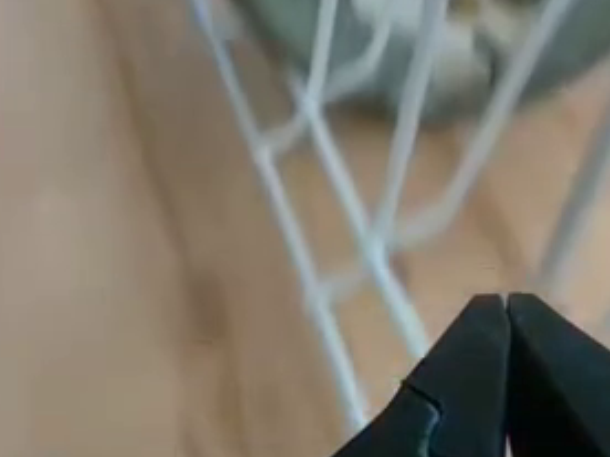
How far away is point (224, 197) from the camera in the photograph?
0.945 feet

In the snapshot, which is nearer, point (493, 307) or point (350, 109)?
point (493, 307)

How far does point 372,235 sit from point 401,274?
0.065 ft

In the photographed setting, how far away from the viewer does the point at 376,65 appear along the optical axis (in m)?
0.272

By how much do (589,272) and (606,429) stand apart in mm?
209

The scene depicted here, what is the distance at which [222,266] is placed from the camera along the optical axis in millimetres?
270

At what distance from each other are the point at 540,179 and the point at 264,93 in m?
0.123

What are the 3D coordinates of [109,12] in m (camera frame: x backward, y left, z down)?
(-0.356, 0.088, -0.100)

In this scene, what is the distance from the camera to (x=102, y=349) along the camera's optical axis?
255mm

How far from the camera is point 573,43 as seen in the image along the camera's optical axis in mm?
280

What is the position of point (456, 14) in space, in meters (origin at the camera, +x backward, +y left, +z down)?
(-0.278, -0.060, -0.085)

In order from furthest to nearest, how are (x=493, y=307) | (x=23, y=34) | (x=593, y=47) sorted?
(x=23, y=34) → (x=593, y=47) → (x=493, y=307)

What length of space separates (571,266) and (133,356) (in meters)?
0.155

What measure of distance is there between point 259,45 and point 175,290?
128mm

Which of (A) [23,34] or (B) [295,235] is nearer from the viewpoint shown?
(B) [295,235]

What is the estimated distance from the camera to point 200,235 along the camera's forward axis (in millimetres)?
279

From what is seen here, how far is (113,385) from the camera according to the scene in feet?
0.812

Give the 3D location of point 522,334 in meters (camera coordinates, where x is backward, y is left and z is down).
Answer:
(-0.086, -0.027, 0.013)

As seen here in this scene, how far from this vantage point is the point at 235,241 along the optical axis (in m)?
0.276

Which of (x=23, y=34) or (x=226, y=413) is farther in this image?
(x=23, y=34)

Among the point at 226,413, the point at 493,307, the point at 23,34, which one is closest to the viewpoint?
the point at 493,307

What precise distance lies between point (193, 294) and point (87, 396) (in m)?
0.045

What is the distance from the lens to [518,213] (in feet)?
0.900
